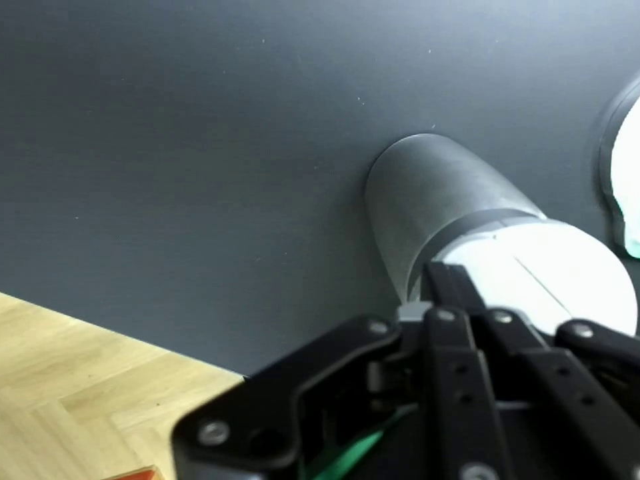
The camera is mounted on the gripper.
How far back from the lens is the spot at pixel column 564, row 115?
37.7 cm
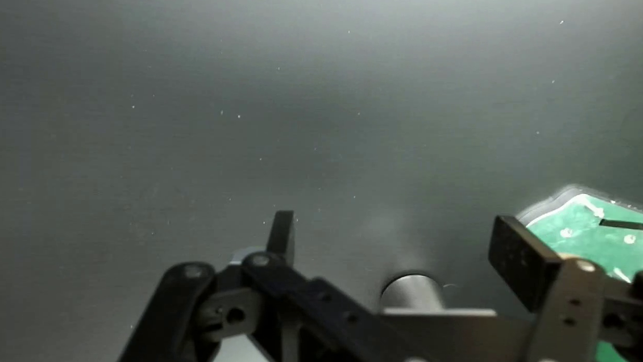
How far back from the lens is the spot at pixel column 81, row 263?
53.1 cm
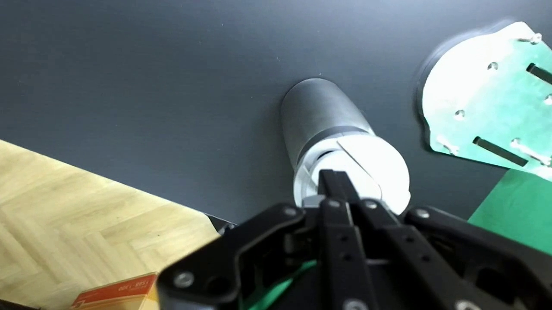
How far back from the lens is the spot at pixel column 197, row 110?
45.3 cm
